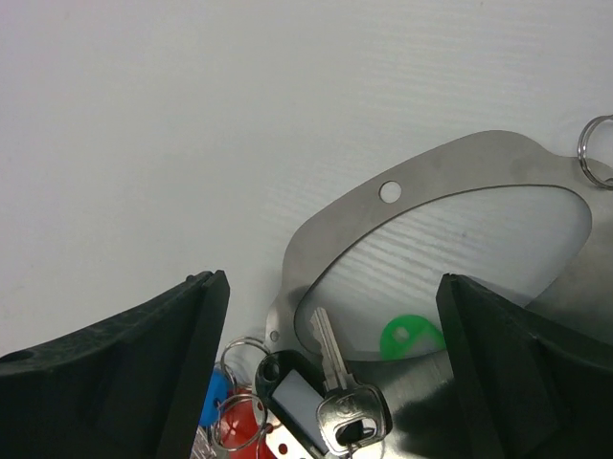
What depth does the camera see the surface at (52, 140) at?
About 24.5 cm.
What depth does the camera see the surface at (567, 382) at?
About 6.6 cm.
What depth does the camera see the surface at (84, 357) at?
About 7.6 cm.
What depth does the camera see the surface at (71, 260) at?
About 22.9 cm.
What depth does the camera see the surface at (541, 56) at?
About 14.0 cm.
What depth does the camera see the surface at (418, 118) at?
About 15.7 cm.
